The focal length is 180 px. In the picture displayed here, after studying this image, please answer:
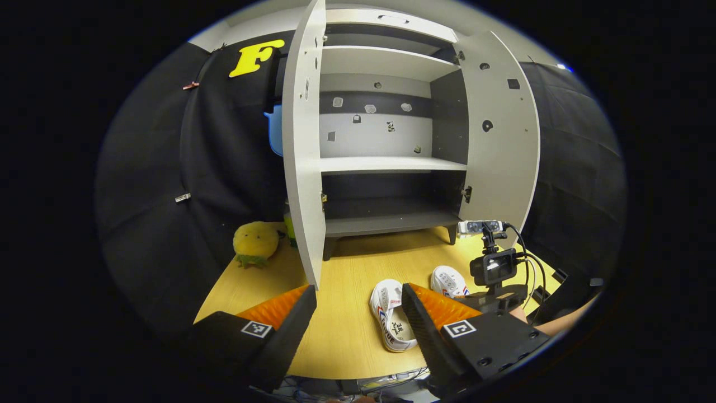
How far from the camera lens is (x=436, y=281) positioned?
14.90 inches

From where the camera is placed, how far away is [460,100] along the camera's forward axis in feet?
1.41

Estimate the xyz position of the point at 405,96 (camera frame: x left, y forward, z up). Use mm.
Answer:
(-202, 598, 497)

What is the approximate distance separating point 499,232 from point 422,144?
537 mm

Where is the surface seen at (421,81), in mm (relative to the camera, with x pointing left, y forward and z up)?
(-279, 568, 593)

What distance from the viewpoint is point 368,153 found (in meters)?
0.70

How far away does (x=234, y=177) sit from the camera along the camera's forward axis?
0.73m

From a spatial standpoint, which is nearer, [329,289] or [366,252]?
[329,289]

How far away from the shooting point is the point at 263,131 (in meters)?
0.69

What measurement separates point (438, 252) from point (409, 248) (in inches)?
4.07

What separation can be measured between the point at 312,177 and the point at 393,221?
0.997 feet

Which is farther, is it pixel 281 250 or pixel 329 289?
pixel 281 250

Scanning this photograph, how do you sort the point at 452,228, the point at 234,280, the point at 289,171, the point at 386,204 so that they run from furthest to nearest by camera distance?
the point at 386,204, the point at 452,228, the point at 234,280, the point at 289,171

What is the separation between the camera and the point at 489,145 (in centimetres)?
35.8

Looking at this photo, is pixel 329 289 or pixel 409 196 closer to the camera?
pixel 329 289

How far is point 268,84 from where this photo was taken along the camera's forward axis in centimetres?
58.8

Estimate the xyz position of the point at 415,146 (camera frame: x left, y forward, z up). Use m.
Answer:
(-0.246, 0.687, 0.267)

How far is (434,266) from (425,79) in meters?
0.82

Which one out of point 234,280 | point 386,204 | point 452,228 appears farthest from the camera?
point 386,204

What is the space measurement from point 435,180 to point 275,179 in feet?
2.37

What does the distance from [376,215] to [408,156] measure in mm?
333

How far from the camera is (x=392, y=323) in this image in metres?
0.28

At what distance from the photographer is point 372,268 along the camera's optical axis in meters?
0.49
